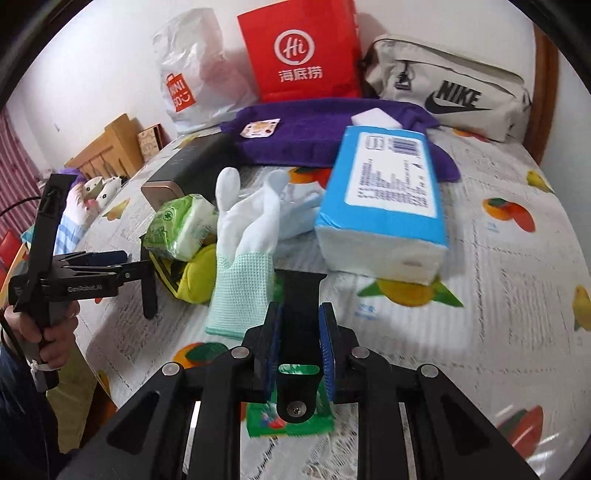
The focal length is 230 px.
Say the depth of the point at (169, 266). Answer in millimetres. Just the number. 189
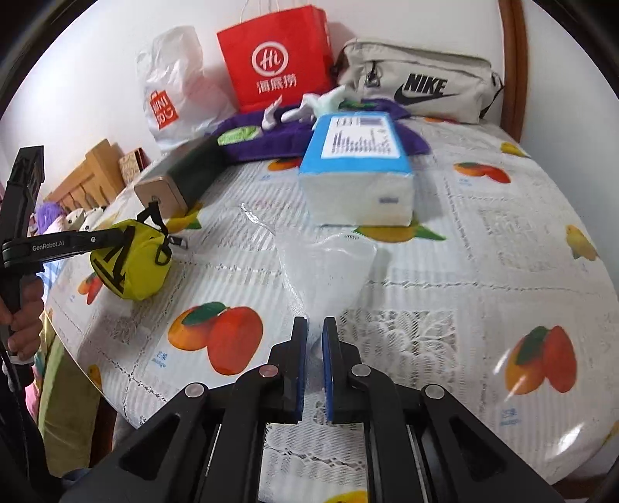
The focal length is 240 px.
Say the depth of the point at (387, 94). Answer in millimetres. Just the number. 378
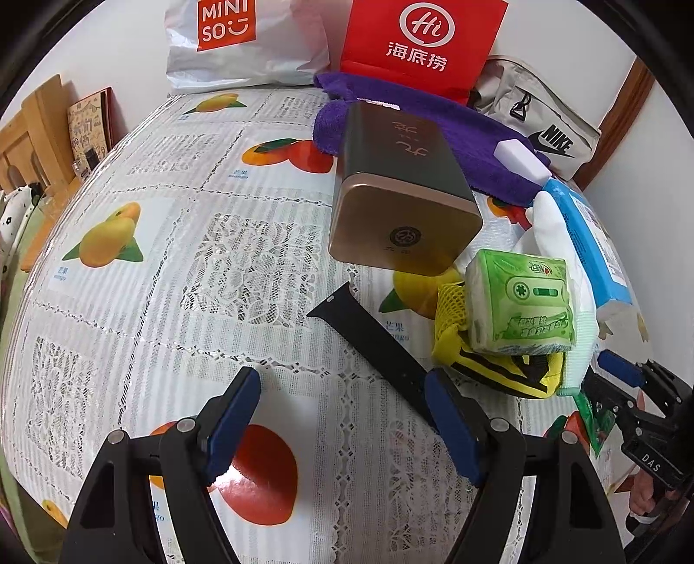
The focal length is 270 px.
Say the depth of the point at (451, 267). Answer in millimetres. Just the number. 183
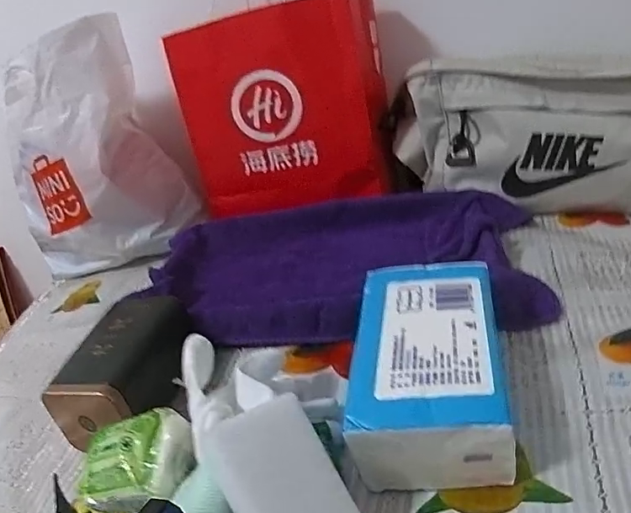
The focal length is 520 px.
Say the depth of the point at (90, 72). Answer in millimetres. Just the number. 549
